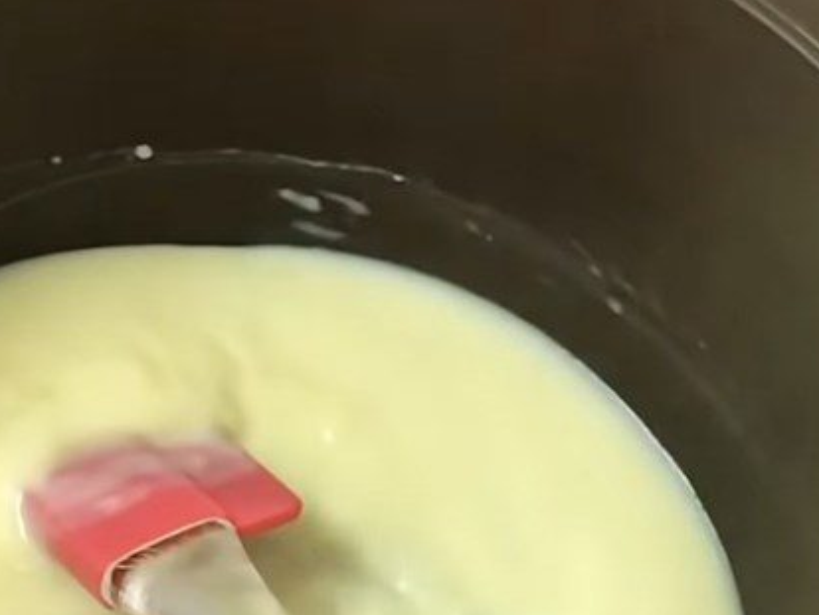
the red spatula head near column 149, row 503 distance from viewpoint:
0.592 m
